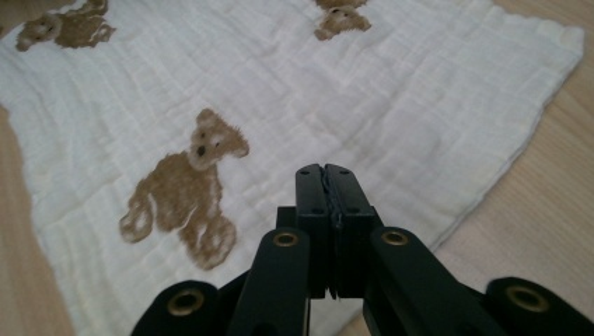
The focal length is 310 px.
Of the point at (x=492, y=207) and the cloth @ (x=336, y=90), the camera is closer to the point at (x=492, y=207).
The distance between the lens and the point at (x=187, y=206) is 0.145 metres.
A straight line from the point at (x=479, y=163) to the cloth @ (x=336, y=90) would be 0.081 metres long.
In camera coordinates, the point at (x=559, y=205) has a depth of 0.130 metres.
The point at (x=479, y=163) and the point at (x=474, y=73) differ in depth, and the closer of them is the point at (x=479, y=163).
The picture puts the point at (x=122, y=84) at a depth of 0.187 metres.
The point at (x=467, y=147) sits 0.146 metres from the camera.
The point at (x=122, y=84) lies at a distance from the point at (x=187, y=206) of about 0.099 metres.
